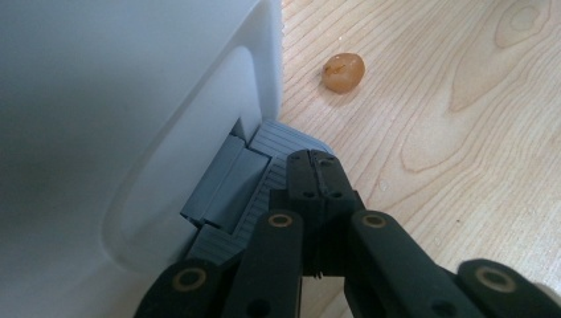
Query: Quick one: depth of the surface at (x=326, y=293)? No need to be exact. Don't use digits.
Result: eleven centimetres
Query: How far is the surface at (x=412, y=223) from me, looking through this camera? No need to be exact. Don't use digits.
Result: twelve centimetres
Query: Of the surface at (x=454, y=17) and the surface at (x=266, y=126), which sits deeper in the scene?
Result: the surface at (x=454, y=17)
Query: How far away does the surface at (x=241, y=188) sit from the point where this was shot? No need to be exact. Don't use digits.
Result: ten centimetres
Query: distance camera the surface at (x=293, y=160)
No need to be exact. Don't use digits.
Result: ten centimetres
